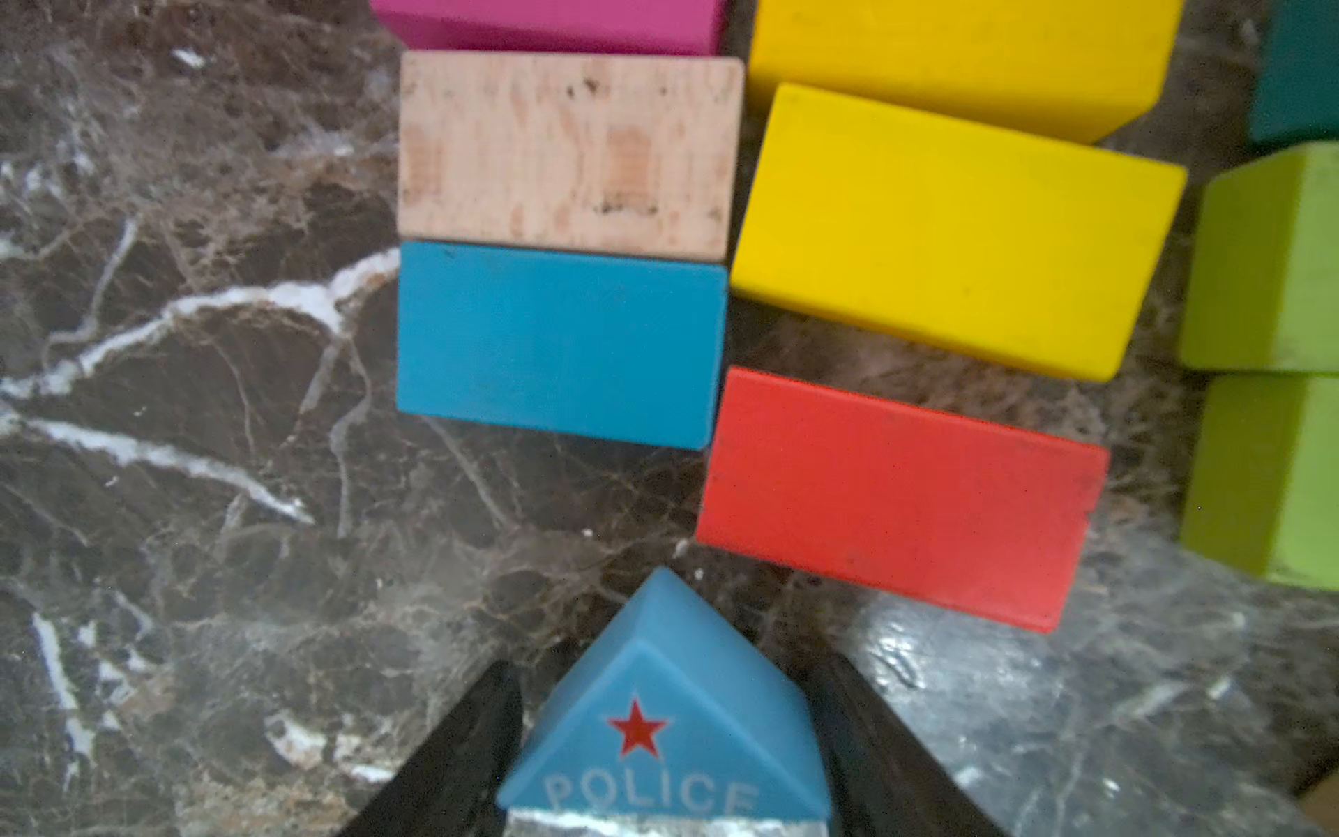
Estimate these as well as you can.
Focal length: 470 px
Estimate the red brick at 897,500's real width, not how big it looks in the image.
2.9 centimetres wide.
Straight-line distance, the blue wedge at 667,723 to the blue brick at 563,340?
Looks like 6.0 centimetres.
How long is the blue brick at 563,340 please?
Estimated 5.9 centimetres.
